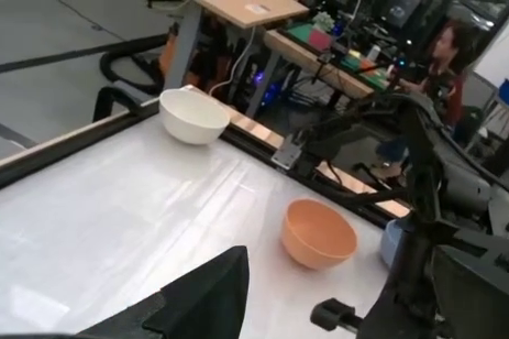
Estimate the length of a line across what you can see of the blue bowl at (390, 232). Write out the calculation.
True size ≈ 9.8 cm
Opposite edges: (383, 262), (396, 220)
Size in pixels = sqrt((396 - 383)^2 + (262 - 220)^2) = 44 px
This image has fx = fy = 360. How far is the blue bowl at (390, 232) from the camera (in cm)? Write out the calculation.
Distance = focal length * true size / size in pixels = 360 * 9.8 / 44 = 80.2 cm
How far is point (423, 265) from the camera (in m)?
0.349
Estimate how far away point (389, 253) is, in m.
0.744
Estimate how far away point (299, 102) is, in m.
3.428
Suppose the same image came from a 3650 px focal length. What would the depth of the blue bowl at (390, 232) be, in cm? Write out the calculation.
Distance = focal length * true size / size in pixels = 3650 * 9.8 / 44 = 813.0 cm
